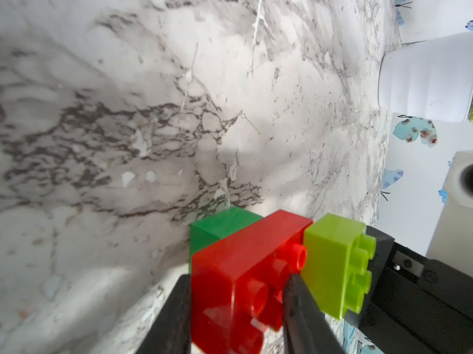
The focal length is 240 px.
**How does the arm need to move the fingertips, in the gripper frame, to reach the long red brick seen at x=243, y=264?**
0.3 centimetres right, 2.3 centimetres up, 1.0 centimetres back

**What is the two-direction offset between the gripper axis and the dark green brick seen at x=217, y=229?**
0.7 centimetres left, 1.3 centimetres up

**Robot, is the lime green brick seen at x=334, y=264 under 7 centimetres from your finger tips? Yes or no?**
Yes

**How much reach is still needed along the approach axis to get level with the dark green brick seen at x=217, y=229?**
Approximately 1.4 centimetres

